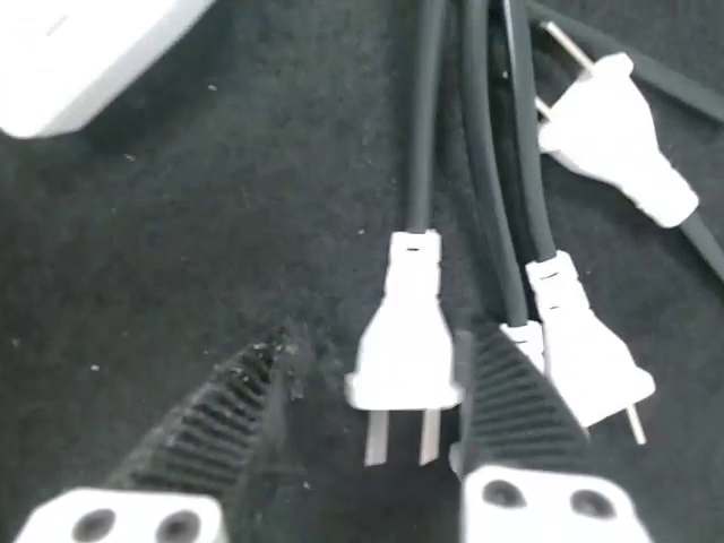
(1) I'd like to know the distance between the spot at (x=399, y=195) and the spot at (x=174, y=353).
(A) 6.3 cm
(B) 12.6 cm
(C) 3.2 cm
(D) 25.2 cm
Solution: A
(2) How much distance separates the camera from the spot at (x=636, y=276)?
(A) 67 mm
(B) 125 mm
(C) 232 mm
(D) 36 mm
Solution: B
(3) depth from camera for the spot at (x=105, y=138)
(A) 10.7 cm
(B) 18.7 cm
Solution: A
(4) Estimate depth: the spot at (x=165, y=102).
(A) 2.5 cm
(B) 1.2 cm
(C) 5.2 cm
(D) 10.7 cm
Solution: D
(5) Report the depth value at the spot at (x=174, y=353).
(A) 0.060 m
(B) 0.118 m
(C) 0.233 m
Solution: B
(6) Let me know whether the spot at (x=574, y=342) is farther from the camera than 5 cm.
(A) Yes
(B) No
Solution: A
